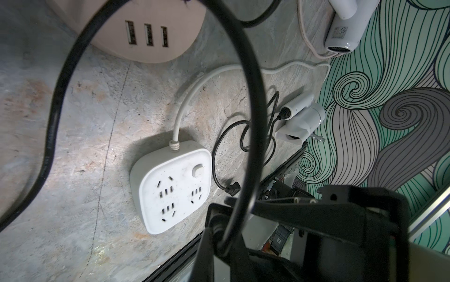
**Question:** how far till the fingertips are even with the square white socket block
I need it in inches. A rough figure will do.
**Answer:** 3 inches

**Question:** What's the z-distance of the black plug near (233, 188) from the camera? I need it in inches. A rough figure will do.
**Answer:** 12 inches

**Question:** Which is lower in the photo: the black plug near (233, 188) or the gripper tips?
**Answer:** The gripper tips

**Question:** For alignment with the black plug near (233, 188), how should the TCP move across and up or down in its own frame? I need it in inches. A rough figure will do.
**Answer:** Right: 1 inch / down: 5 inches

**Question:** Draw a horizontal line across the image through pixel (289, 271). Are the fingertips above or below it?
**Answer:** Above

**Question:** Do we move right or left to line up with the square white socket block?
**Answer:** Left

